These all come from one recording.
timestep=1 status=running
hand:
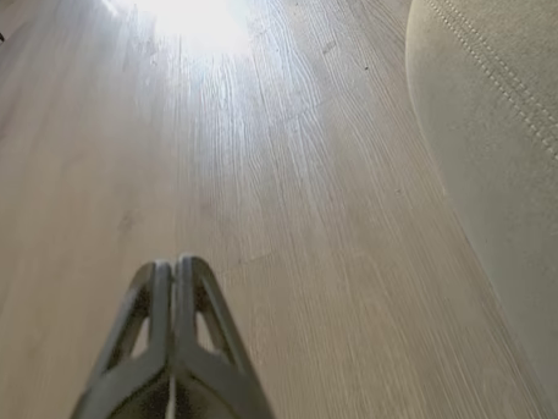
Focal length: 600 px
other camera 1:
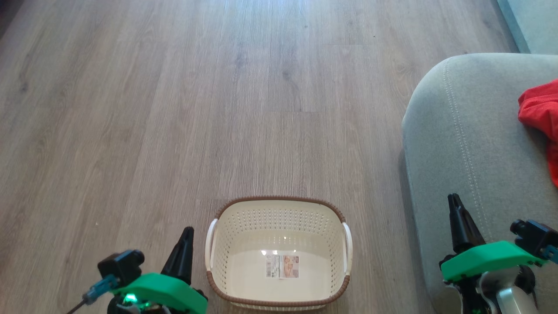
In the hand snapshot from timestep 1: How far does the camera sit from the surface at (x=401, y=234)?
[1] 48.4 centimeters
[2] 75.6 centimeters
2

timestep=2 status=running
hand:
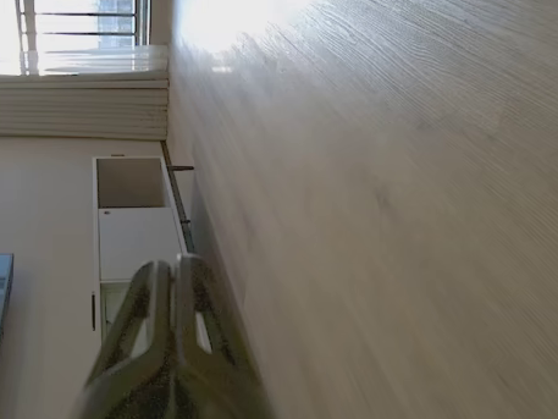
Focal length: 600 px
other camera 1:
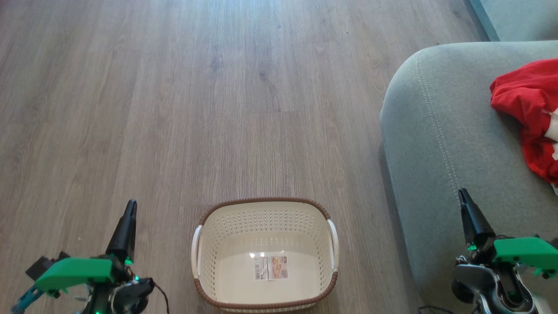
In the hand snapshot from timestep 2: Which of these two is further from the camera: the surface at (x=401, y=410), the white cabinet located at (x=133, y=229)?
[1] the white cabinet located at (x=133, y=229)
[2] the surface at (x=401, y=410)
1

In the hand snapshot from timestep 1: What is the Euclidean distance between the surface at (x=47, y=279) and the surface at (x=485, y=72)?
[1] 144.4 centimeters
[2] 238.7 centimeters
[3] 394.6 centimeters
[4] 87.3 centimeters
4

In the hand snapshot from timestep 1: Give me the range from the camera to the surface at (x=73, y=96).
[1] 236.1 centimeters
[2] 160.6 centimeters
2

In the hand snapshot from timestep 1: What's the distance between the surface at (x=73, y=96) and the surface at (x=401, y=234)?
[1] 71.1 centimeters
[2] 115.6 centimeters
2

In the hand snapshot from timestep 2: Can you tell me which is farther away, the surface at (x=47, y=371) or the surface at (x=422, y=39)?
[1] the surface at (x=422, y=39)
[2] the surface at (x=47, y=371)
2

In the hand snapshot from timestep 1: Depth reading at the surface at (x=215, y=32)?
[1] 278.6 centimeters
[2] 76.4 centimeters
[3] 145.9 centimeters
3

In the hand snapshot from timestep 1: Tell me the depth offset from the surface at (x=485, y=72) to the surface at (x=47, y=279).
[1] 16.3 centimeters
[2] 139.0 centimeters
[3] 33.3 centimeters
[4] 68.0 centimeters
4

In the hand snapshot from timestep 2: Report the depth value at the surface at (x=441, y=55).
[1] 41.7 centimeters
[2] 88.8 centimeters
2

